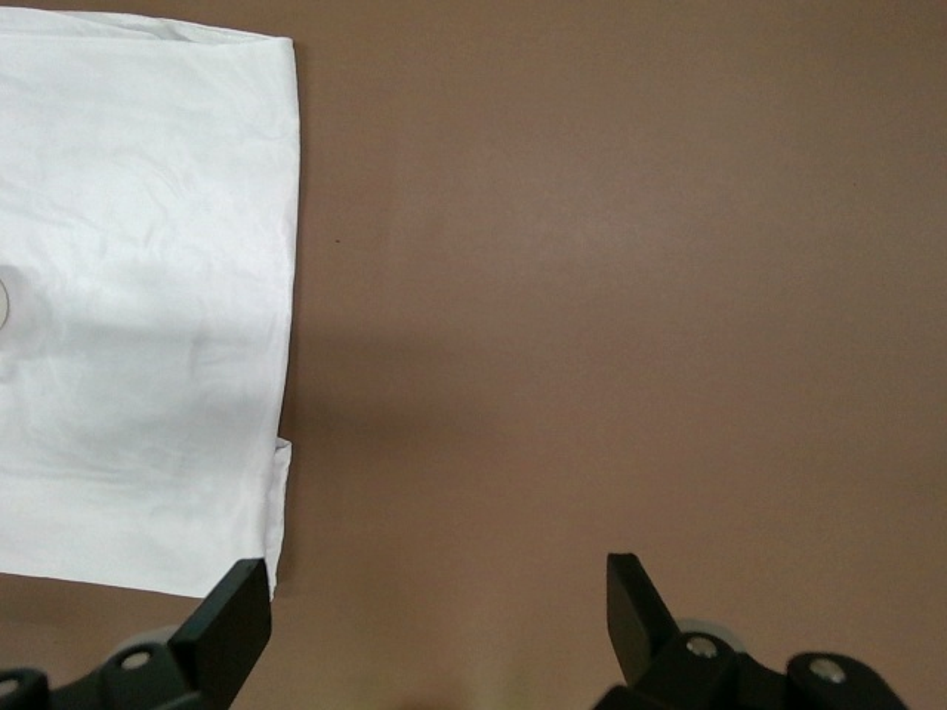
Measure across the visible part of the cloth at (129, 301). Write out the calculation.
Physical span: about 29.9 cm
Endpoints: (9, 301), (290, 301)
Span in the image = 290 - 9 = 281 px
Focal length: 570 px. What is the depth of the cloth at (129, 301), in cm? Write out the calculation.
Depth = focal length * physical span / span in the image = 570 * 29.9 / 281 = 60.7 cm
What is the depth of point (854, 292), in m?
0.597
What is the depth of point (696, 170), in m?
0.583
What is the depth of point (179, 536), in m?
0.632
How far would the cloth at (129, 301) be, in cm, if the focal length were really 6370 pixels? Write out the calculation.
Depth = focal length * physical span / span in the image = 6370 * 29.9 / 281 = 677.8 cm
